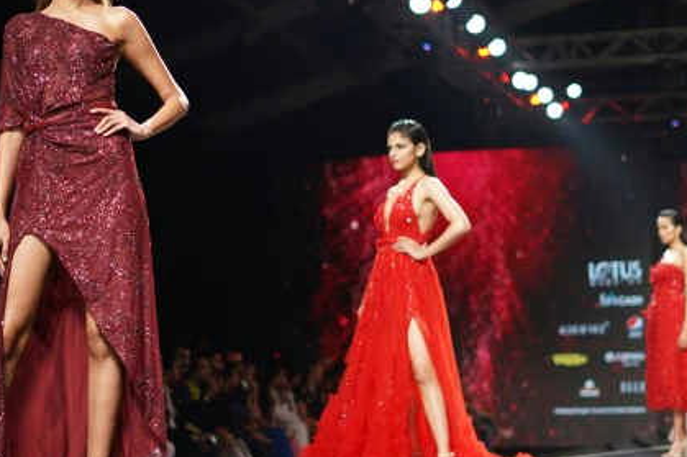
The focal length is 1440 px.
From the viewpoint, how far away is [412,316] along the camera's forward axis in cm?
535

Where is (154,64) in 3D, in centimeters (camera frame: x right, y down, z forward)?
(-43, -37, 324)

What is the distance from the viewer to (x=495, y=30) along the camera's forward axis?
12.0 metres

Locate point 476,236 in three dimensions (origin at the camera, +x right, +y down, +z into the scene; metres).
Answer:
(1.32, 0.08, 14.41)

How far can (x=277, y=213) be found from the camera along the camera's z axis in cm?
1471

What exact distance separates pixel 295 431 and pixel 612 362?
14.6ft

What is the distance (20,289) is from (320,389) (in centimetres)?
942

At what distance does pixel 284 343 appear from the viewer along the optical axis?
1457cm

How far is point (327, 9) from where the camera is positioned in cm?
1026

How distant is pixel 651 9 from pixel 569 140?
10.3 feet

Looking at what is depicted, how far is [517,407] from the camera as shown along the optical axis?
14266 millimetres

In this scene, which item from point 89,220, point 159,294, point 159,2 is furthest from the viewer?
point 159,294

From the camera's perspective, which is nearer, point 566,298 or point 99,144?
point 99,144

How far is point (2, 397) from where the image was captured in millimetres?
3033

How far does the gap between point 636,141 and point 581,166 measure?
61 cm

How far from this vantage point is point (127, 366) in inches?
120

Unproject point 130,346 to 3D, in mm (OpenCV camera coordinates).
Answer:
(-455, 252, 3061)

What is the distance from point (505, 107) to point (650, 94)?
1.72 meters

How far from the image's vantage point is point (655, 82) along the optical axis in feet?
44.8

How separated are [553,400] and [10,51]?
11591mm

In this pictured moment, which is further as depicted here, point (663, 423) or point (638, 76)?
point (638, 76)

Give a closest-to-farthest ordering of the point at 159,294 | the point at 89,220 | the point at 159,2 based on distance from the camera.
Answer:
1. the point at 89,220
2. the point at 159,2
3. the point at 159,294

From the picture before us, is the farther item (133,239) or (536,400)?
(536,400)
